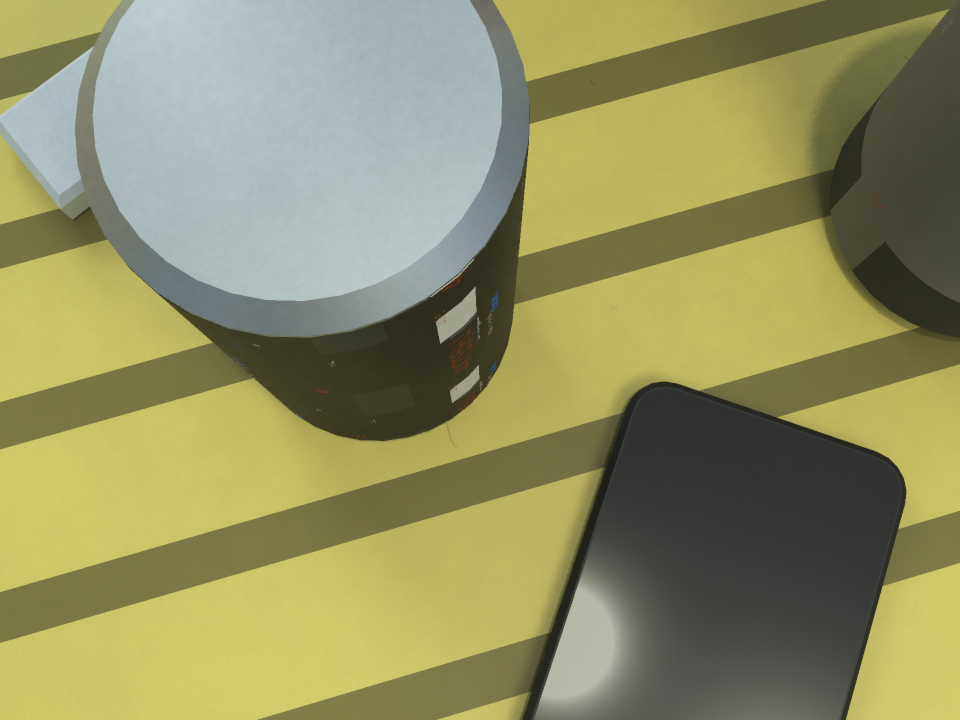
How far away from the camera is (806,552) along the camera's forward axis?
0.254 m

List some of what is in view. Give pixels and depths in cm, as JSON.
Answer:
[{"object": "can", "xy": [319, 191], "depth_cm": 15.2}]

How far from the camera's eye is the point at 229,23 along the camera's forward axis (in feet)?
0.516

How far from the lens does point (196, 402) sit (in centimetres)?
27.0

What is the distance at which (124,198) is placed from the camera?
152 mm

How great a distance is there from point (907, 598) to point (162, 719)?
0.177m

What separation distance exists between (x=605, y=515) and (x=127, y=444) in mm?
117

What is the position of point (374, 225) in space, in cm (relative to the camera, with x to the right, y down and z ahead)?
(-1.5, -1.9, 15.1)

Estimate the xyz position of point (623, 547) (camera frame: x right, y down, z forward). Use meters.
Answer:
(0.033, 0.044, 0.254)

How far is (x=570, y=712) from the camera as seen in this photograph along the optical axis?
247 millimetres

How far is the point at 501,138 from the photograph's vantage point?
0.505ft

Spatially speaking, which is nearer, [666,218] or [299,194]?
[299,194]

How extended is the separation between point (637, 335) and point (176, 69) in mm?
147

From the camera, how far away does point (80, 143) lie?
15.7cm

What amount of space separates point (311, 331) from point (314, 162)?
2.4 centimetres

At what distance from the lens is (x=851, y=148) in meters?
0.261

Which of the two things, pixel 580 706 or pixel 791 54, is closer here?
pixel 580 706

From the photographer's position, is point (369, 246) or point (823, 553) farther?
point (823, 553)
